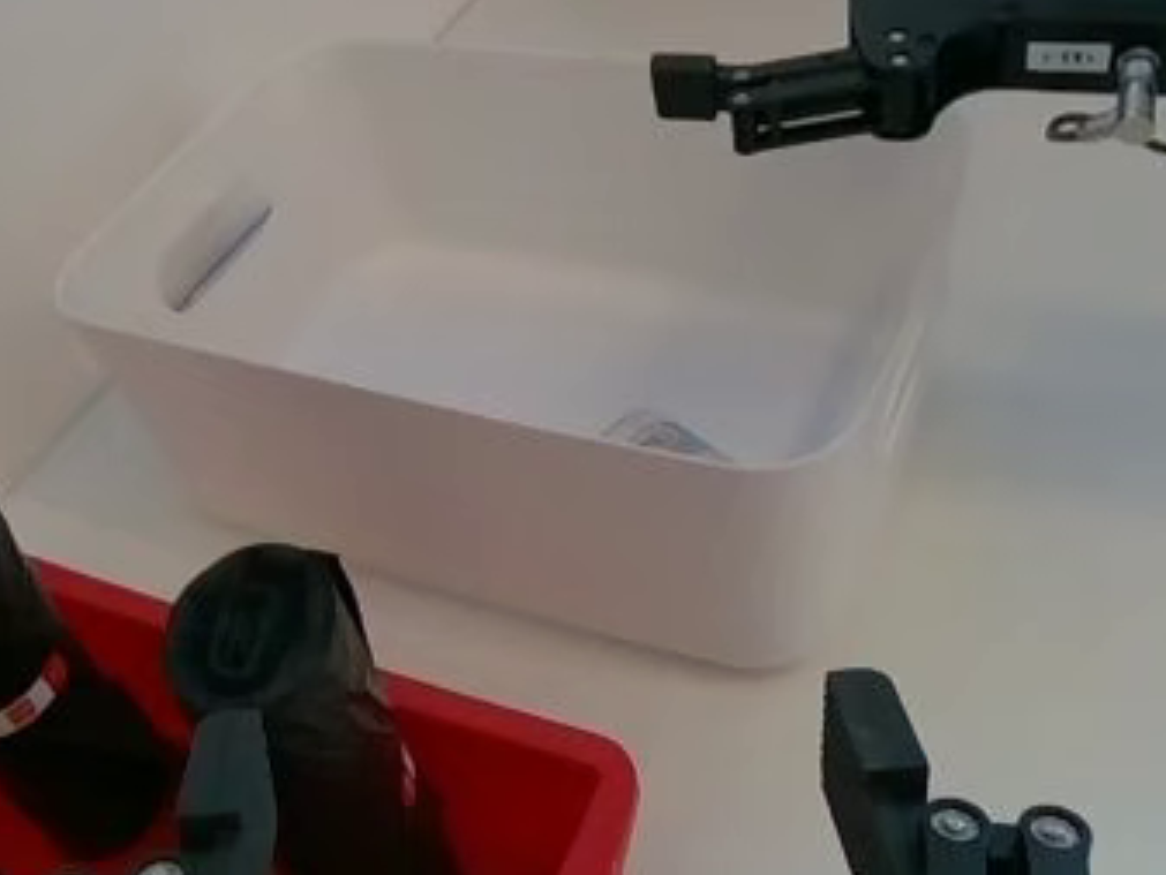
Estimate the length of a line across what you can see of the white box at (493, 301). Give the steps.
Physical span ~ 21.8 cm
Edges: (433, 586), (546, 55)
Apparent span = sqrt((546 - 433)**2 + (586 - 55)**2) = 543 px
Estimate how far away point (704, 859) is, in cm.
40.9
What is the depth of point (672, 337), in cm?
58.1
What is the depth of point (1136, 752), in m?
0.411
